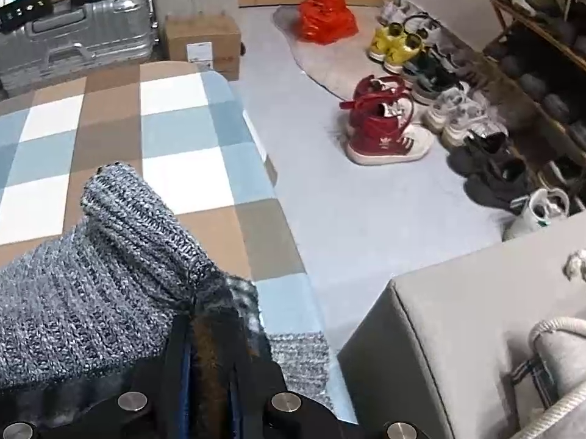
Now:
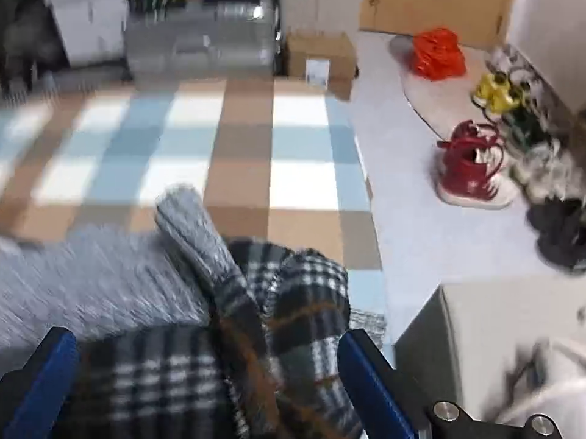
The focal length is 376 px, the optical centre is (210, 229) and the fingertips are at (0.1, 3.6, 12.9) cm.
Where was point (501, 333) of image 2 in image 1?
[481, 324]
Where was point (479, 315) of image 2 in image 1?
[449, 310]
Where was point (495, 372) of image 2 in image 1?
[486, 377]
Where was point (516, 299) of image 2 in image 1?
[488, 273]
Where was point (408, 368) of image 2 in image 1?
[366, 383]
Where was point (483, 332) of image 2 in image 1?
[460, 329]
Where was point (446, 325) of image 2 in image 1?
[408, 330]
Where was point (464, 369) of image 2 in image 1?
[444, 387]
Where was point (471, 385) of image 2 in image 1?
[459, 405]
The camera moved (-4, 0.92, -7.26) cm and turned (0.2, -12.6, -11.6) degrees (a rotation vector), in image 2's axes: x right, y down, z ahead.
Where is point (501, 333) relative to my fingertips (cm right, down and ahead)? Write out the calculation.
In image 1: (481, 324)
Lens distortion: too large to triangulate
Depth: about 19.4 cm
Right of the camera: about 20.1 cm
Down from the camera: about 7.2 cm
From the fingertips = (right, down, depth) - fingertips = (20.1, 7.2, 19.4) - (0.1, 3.6, 12.9) = (20.0, 3.6, 6.5) cm
Between the fingers? no
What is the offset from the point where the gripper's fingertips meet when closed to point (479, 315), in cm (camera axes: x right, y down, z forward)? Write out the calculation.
In image 1: (449, 310)
Lens distortion: too large to triangulate
Depth: about 20.6 cm
Right of the camera: about 18.6 cm
Down from the camera: about 6.0 cm
From the fingertips = (right, down, depth) - fingertips = (18.6, 6.0, 20.6) - (0.1, 3.6, 12.9) = (18.5, 2.4, 7.7) cm
Between the fingers? no
